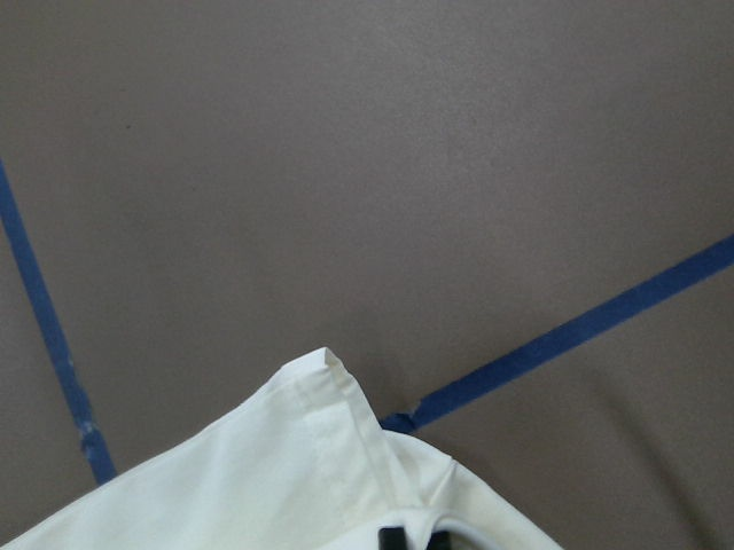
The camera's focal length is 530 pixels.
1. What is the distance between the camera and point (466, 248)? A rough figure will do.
225 millimetres.
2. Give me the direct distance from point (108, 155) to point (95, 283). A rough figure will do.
65 millimetres.
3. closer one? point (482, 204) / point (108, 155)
Point (482, 204).
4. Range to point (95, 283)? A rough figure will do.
250 millimetres.
